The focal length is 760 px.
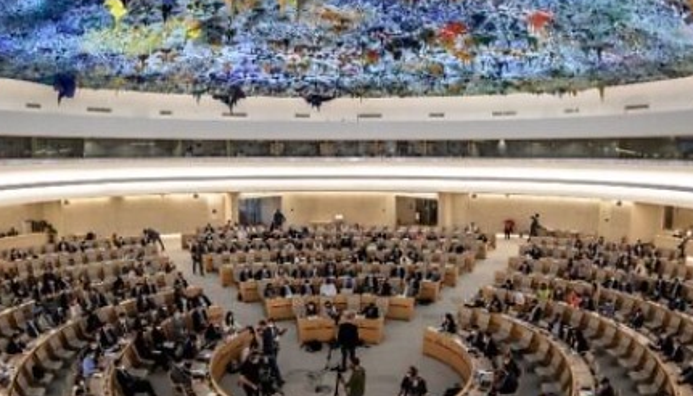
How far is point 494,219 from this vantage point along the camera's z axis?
30921 mm

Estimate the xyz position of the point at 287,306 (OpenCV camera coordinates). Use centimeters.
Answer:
(-138, 252, 1778)

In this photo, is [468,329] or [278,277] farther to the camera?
[278,277]

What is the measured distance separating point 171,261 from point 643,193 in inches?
581

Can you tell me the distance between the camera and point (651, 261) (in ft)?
67.0

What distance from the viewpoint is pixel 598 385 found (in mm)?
11829

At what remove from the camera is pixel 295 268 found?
20.1 metres

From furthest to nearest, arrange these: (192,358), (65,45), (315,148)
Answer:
(315,148) > (65,45) > (192,358)

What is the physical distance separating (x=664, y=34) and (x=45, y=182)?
1857 centimetres

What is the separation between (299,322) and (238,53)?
30.1ft

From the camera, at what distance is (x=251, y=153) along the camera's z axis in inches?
1176

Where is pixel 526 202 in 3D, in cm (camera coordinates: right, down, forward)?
(710, 15, 3011)

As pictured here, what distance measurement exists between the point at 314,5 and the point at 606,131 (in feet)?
36.5

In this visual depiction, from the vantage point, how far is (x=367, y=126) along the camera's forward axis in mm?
28339

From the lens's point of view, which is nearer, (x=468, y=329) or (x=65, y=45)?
(x=468, y=329)

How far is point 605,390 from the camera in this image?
11136 mm

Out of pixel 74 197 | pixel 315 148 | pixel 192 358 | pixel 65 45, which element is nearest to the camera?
pixel 192 358

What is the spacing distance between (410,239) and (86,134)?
11038 mm

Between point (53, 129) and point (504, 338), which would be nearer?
point (504, 338)

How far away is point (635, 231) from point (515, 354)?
13.7m

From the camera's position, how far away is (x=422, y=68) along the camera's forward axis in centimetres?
2405

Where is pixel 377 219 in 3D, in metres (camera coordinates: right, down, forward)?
(1.31, 0.93, 32.82)

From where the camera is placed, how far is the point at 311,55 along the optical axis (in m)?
22.4
